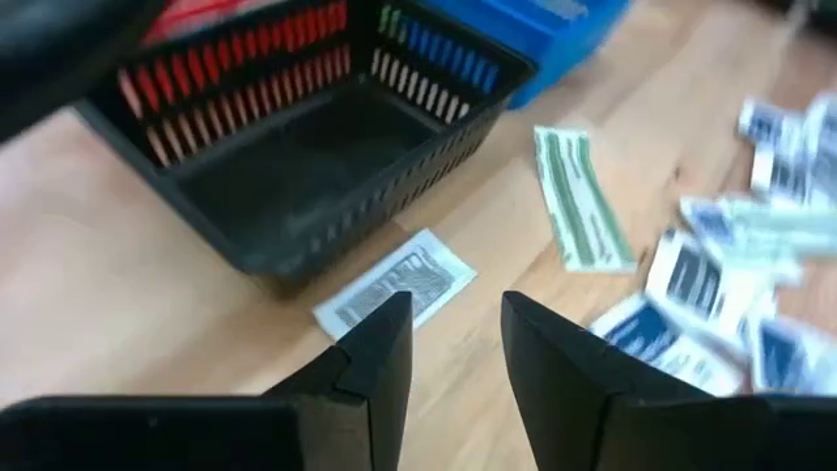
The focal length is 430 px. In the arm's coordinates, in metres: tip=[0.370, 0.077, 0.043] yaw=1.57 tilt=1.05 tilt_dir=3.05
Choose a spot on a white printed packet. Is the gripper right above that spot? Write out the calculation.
White printed packet: pixel (634, 327)
Where the gripper would land: (429, 389)
Error right in the picture: about 0.087 m
Error up in the picture: about 0.028 m
Picture right, in the arm's axes = (cos(yaw), sin(yaw)) = (cos(1.57), sin(1.57)) = (0.001, 1.000)
Picture up, in the arm's axes = (-sin(yaw), cos(yaw)) = (-1.000, 0.001)
Move = error right * picture right + error up * picture up = 0.087 * (0.001, 1.000) + 0.028 * (-1.000, 0.001) = (-0.028, 0.087) m
Target = tip + move = (0.370, 0.077) + (-0.028, 0.087) = (0.342, 0.164) m
Distance to move = sqrt((-0.028)^2 + 0.087^2) = 0.091 m
Lined up (within 0.02 m)? 0.091 >= 0.02, so no
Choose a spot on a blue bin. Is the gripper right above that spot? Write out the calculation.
Blue bin: pixel (551, 43)
Where the gripper would land: (429, 389)
Error right in the picture: about 0.052 m
Error up in the picture: about 0.147 m
Picture right, in the arm's axes = (cos(yaw), sin(yaw)) = (cos(1.57), sin(1.57)) = (0.001, 1.000)
Picture up, in the arm's axes = (-sin(yaw), cos(yaw)) = (-1.000, 0.001)
Move = error right * picture right + error up * picture up = 0.052 * (0.001, 1.000) + 0.147 * (-1.000, 0.001) = (-0.147, 0.052) m
Target = tip + move = (0.370, 0.077) + (-0.147, 0.052) = (0.223, 0.129) m
Distance to move = sqrt((-0.147)^2 + 0.052^2) = 0.156 m
Lined up (within 0.02 m)? 0.156 >= 0.02, so no
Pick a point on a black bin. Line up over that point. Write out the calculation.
Black bin: pixel (297, 115)
Where the gripper would land: (429, 389)
Error right in the picture: about -0.070 m
Error up in the picture: about 0.136 m
Picture right, in the arm's axes = (cos(yaw), sin(yaw)) = (cos(1.57), sin(1.57)) = (0.001, 1.000)
Picture up, in the arm's axes = (-sin(yaw), cos(yaw)) = (-1.000, 0.001)
Move = error right * picture right + error up * picture up = -0.070 * (0.001, 1.000) + 0.136 * (-1.000, 0.001) = (-0.136, -0.070) m
Target = tip + move = (0.370, 0.077) + (-0.136, -0.070) = (0.234, 0.007) m
Distance to move = sqrt((-0.136)^2 + (-0.070)^2) = 0.153 m
Lined up already (within 0.02 m)? 0.153 >= 0.02, so no
